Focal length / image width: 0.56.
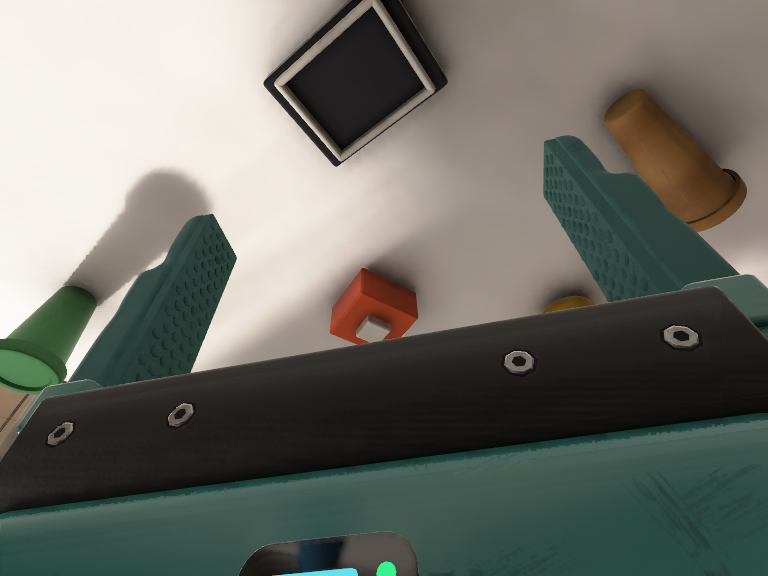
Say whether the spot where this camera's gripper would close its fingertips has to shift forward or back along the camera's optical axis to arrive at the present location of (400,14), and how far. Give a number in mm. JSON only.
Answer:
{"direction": "forward", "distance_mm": 62}

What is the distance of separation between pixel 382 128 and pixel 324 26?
0.183 feet

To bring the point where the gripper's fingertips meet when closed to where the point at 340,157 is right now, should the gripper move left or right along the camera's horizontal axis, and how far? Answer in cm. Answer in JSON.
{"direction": "left", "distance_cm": 2.2}

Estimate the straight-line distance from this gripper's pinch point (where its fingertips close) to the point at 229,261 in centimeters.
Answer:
5.6

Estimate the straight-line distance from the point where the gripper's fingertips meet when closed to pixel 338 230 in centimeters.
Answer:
16.2

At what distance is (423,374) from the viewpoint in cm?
6.2

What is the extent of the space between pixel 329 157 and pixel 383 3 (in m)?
0.083

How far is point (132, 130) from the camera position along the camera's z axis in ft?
0.859

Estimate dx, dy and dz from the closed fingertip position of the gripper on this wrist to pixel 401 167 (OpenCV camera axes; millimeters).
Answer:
(14, -48, 129)

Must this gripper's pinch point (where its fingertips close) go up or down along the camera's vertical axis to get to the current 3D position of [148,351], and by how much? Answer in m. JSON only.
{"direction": "down", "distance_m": 0.044}

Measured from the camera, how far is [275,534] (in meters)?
0.049

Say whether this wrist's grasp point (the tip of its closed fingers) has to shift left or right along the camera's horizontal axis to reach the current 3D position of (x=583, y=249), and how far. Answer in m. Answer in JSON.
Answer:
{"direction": "right", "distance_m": 0.056}

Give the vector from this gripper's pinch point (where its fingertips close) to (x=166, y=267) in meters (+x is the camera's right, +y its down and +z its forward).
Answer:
(-0.061, 0.023, -0.023)

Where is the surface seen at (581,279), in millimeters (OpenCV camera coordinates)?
(154, -7, 342)

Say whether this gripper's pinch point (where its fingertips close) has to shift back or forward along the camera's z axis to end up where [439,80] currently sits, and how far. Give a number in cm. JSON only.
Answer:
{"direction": "forward", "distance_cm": 8.1}

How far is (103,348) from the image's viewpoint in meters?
0.104

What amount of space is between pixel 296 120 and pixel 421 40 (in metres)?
0.078

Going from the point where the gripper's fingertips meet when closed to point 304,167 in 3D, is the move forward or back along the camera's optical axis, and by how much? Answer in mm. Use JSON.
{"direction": "forward", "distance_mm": 128}

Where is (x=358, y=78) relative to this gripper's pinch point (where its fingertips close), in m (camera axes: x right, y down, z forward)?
(-0.011, -0.081, 0.080)

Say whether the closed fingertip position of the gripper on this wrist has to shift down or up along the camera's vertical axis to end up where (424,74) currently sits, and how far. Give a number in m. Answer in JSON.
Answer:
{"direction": "up", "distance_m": 0.080}
